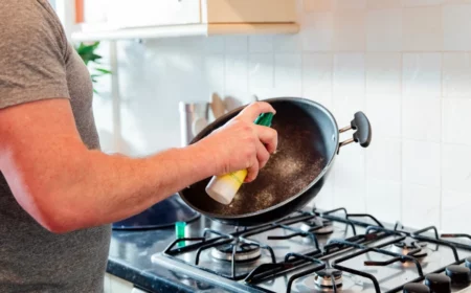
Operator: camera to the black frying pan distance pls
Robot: about 1.86 meters
